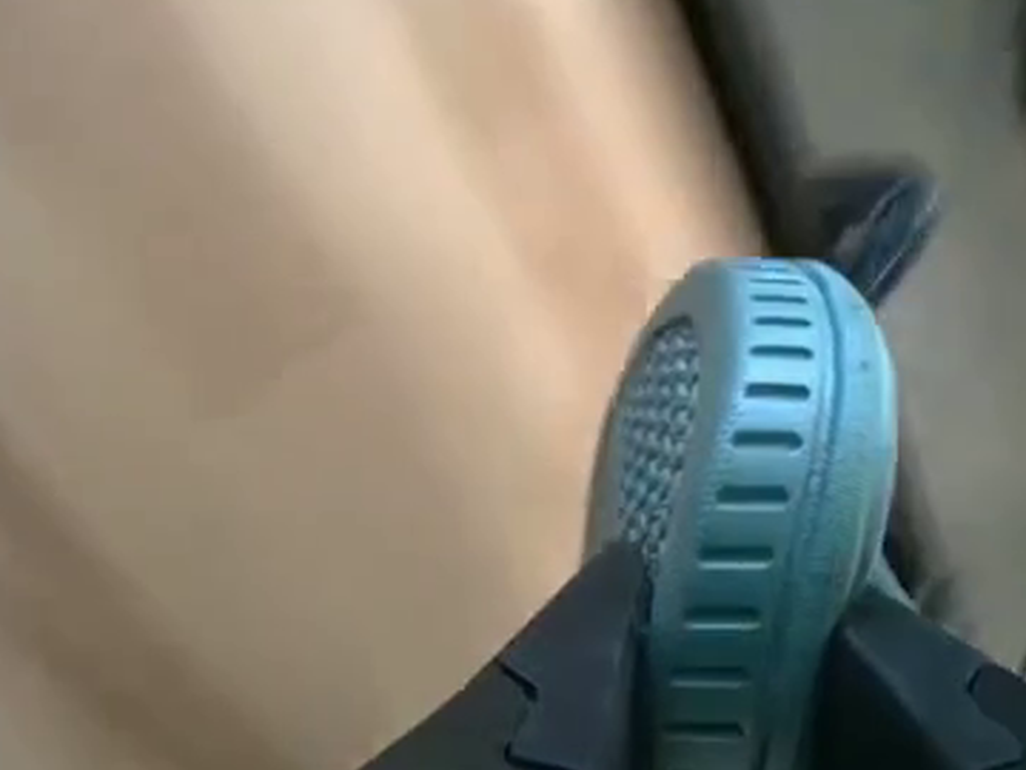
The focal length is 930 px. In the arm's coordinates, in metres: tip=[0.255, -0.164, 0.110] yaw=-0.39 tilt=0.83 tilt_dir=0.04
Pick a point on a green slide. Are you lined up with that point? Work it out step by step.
Green slide: at (739, 486)
Spot straight below the gripper: (281, 490)
Offset right in the picture ~ -0.019 m (measured in the arm's xy plane; from this camera angle, the point appears right of the landing spot)
Offset up in the picture ~ 0.014 m
Picture right, in the arm's axes = (cos(yaw), sin(yaw)) = (cos(-0.39), sin(-0.39)) = (0.925, -0.380)
Picture up, in the arm's axes = (-sin(yaw), cos(yaw)) = (0.380, 0.925)
Move = offset right * picture right + offset up * picture up = -0.019 * (0.925, -0.380) + 0.014 * (0.380, 0.925) = (-0.012, 0.020) m
Goal = tip + move = (0.255, -0.164) + (-0.012, 0.020) = (0.243, -0.144) m
Distance to move = sqrt((-0.012)**2 + 0.020**2) = 0.023 m
Lined up (within 0.02 m)? 0.023 >= 0.02, so no
